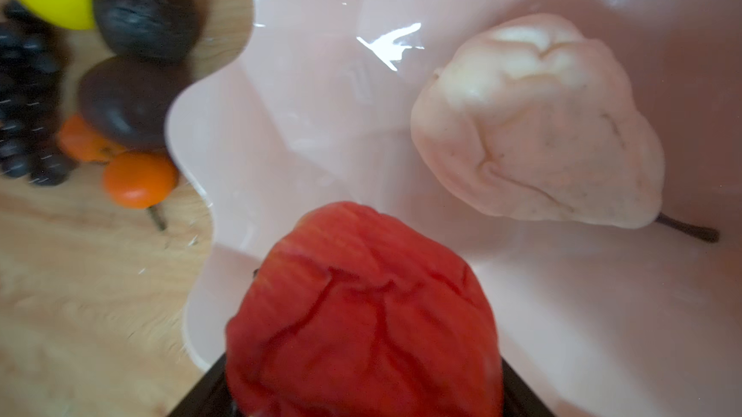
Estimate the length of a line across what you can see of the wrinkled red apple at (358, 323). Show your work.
True size ≈ 6.3 cm
Edges: (228, 323), (495, 323)
Size in pixels = 495 - 228 = 267 px
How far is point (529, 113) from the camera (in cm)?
8.5
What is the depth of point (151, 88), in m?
0.192
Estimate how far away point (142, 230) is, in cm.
24.9
